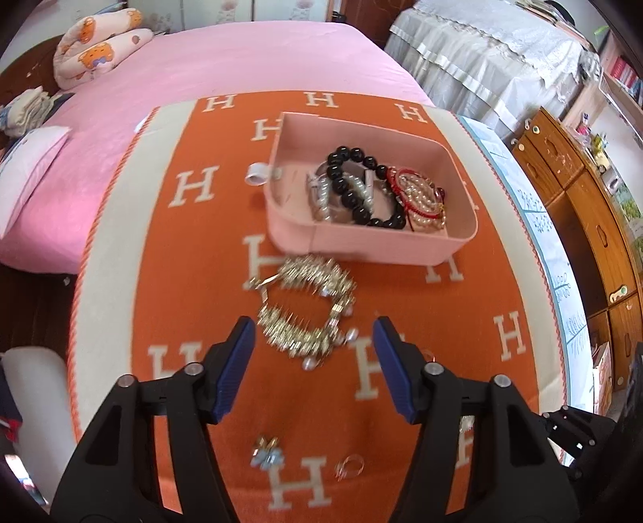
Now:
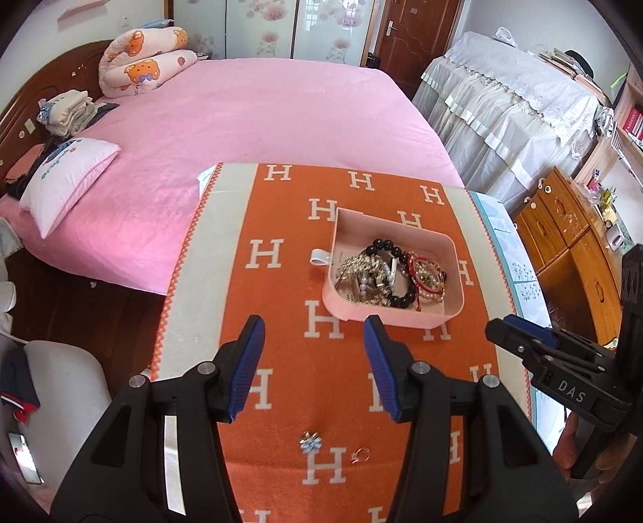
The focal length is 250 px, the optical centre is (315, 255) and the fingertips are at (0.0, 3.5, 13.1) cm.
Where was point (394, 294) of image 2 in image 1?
[373, 216]
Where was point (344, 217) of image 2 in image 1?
[293, 123]
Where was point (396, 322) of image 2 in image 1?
[384, 257]
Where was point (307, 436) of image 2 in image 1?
[262, 445]
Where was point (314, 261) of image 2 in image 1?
[251, 179]
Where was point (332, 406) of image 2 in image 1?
[298, 396]
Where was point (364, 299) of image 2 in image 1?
[328, 221]
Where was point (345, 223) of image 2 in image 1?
[294, 131]
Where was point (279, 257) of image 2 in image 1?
[211, 187]
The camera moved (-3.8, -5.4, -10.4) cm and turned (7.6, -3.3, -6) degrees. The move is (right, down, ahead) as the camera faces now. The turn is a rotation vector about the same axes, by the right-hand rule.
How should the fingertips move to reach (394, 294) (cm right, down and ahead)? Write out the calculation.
Match in image 1: (373, 216)
Lens distortion: small
With the camera's turn undone = (373, 216) rotated by (-7.6, 3.3, 6) degrees = (390, 256)
Disparity in y = 256 − 294 = -38 px
Pixels from centre = 256 − 255 = 1 px
Depth = (focal length × move down − pixels from centre × move ahead) ÷ disparity = (250 × (-5.4) − 1 × (-10.4)) ÷ (-38) = (-1350 − (-10.4)) ÷ (-38) = -1339.6 ÷ (-38) = 35.3 cm
Right of the camera ≈ 11.6 cm
Down from the camera ≈ 5.8 cm
From the fingertips = (right, down, depth) − fingertips = (11.6, 5.8, 35.3) − (0.0, 3.5, 13.1) = (11.6, 2.3, 22.2) cm
Between the fingers? no
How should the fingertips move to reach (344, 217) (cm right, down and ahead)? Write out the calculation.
Match in image 1: (293, 123)
Lens distortion: too large to triangulate
Depth by eye ≈ 37.0 cm
Right of the camera = (x − centre x) × depth ÷ focal length = (344 − 315) × 37.0 ÷ 250 = 4.3 cm
Down from the camera = (y − centre y) × depth ÷ focal length = (217 − 255) × 37.0 ÷ 250 = -5.6 cm
From the fingertips = (right, down, depth) − fingertips = (4.3, -5.6, 37.0) − (0.0, 3.5, 13.1) = (4.3, -9.1, 23.9) cm
Between the fingers? no
